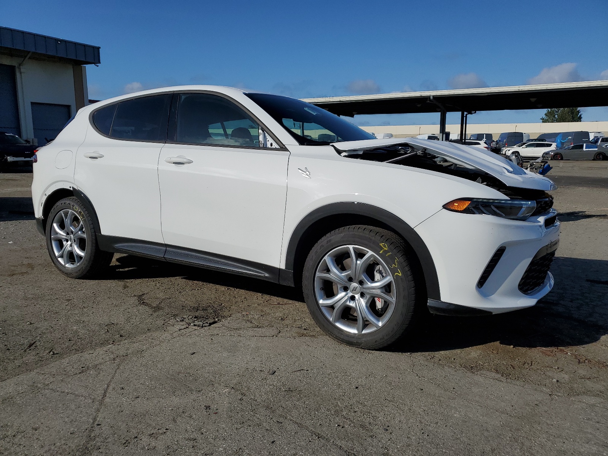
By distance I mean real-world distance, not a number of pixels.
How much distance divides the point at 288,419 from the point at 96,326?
1.84 meters

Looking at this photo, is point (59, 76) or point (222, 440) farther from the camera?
point (59, 76)

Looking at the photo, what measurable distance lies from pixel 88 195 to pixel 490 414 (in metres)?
3.66

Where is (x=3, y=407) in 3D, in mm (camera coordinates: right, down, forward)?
(-1479, 882, 2371)

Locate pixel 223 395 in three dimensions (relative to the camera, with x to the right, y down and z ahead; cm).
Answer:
(-42, 87, 252)

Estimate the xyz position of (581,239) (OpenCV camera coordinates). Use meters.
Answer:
(3.97, 0.17, 6.87)

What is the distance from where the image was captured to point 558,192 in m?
14.2

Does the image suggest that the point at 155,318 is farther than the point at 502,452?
Yes

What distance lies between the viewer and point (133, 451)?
6.74ft

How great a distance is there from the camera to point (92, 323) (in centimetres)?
351

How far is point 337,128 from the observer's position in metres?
4.06

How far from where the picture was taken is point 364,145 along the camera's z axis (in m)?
3.40

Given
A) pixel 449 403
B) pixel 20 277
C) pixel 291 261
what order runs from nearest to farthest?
pixel 449 403 → pixel 291 261 → pixel 20 277

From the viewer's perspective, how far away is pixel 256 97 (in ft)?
12.6

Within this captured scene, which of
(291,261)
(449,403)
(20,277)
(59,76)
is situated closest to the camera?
(449,403)

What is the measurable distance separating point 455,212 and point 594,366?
1.32 meters

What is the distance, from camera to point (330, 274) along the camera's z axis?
3125 millimetres

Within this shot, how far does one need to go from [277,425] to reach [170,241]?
6.72ft

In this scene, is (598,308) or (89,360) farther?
(598,308)

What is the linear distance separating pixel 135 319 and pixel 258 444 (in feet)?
6.12

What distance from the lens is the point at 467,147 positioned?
12.2ft

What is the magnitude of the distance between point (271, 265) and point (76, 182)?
7.17 feet

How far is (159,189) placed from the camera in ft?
12.6
